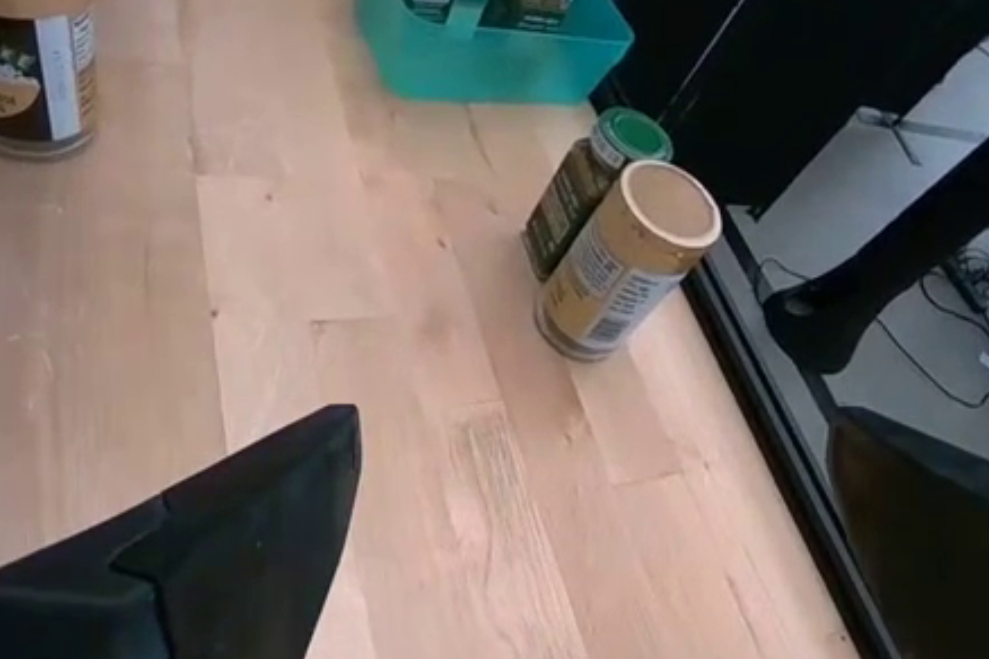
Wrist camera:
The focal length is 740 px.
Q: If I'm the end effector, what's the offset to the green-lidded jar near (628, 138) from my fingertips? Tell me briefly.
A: Approximately 0.044 m right, 0.003 m up and 0.306 m forward.
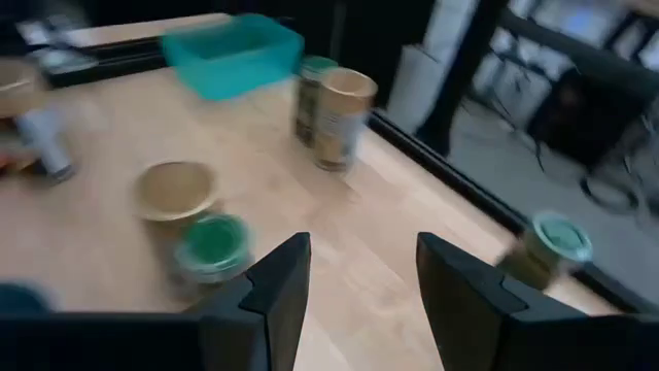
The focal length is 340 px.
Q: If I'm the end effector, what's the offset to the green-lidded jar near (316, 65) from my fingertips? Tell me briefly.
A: Approximately 0.029 m left, 0.052 m up and 0.327 m forward.
